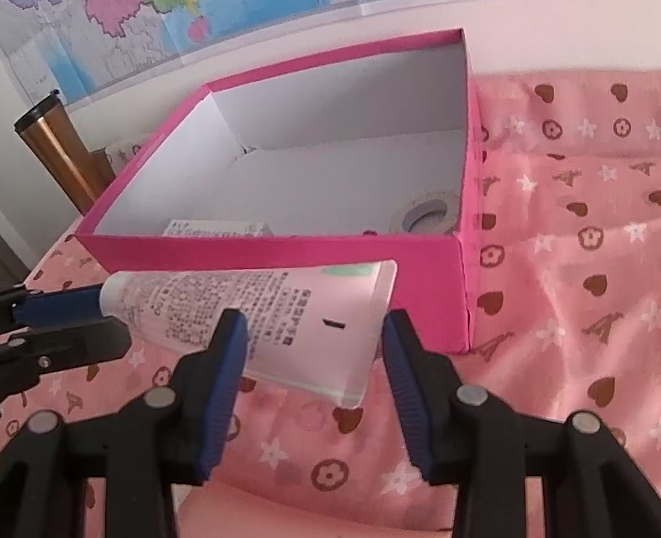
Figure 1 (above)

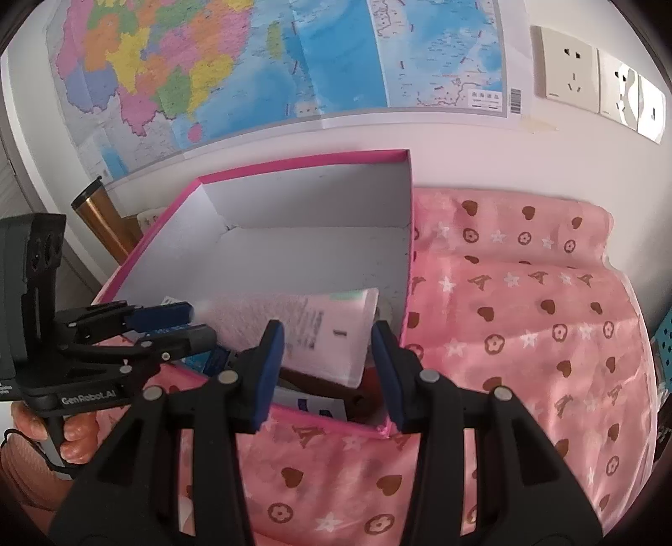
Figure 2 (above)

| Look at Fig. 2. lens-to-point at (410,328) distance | 22.6 centimetres |
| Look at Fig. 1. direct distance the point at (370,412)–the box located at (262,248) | 11.5 centimetres |
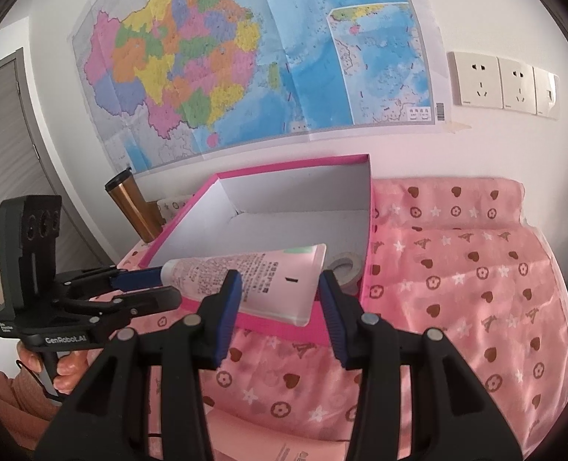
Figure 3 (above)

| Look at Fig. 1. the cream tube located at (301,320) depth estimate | 13.1 centimetres |
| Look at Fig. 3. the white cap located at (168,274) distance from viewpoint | 17.7 centimetres |
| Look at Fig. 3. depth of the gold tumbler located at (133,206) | 47.7 centimetres |
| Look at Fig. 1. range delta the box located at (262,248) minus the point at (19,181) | -66.9 centimetres |
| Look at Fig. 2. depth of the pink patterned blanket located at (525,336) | 17.9 centimetres |
